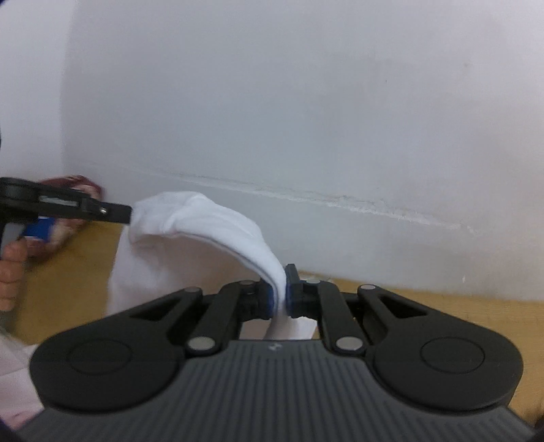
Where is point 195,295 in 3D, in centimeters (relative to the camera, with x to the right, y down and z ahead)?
(-3.1, 2.3, 9.2)

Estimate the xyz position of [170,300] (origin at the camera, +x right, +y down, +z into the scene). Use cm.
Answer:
(-4.0, 2.5, 8.8)

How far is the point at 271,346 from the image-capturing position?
0.061 metres

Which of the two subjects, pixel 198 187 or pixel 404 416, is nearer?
pixel 404 416

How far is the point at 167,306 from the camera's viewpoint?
0.085m

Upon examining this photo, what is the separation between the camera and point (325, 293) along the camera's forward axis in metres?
0.096

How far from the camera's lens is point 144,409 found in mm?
36

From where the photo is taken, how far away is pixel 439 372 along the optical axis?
45 millimetres

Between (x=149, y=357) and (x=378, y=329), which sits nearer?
(x=149, y=357)

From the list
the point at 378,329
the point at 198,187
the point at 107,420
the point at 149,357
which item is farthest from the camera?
the point at 198,187

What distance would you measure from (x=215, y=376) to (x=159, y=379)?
13mm

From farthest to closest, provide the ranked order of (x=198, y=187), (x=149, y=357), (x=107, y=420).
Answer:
(x=198, y=187)
(x=149, y=357)
(x=107, y=420)

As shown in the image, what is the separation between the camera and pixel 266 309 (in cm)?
10.6

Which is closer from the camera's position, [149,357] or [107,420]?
[107,420]

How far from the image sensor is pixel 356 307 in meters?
0.093

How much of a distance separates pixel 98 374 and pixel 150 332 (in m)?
0.022

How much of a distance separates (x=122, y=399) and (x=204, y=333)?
32mm

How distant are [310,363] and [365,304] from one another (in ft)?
0.138

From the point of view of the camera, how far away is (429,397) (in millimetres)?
38

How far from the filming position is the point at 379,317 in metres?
0.073

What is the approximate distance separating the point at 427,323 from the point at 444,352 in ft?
0.046

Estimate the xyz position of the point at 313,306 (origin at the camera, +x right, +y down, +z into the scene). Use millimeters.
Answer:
(15, 30, 103)

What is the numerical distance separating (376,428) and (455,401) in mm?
19
